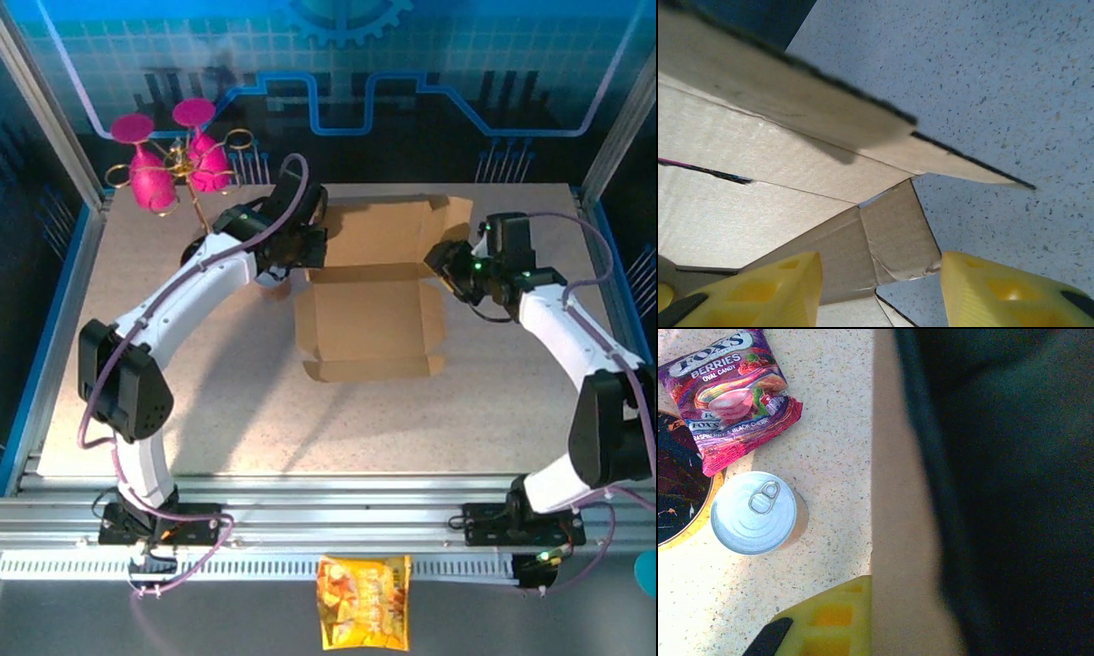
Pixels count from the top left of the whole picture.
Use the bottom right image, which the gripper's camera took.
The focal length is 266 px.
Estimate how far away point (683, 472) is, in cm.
27.3
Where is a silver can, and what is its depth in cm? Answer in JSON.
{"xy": [754, 513], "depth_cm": 23.5}
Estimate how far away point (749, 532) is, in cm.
23.1
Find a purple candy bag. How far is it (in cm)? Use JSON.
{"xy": [730, 397], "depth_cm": 28.1}
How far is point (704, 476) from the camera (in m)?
0.275
